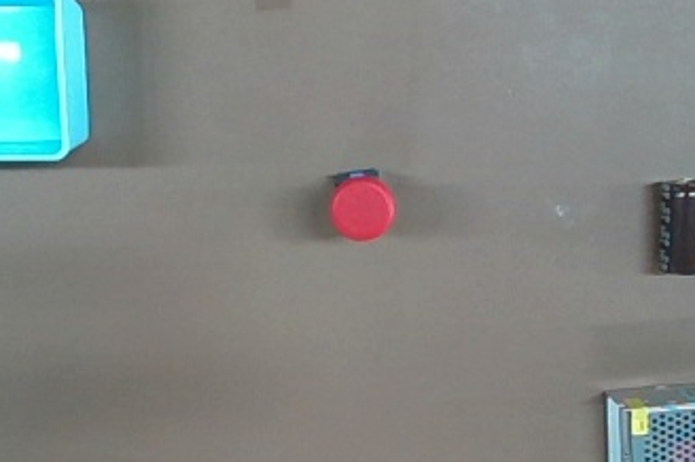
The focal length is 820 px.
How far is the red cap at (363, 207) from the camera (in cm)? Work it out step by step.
Actual span ≈ 3.8 cm
Edges: (363, 176), (363, 240)
Span in the image = 240 − 176 = 64 px
Distance from the camera = focal length × actual span / span in the image = 820 × 3.8 / 64 = 48.7 cm
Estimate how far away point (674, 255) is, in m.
0.547
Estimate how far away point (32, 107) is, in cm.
55.8
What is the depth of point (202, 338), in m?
0.584
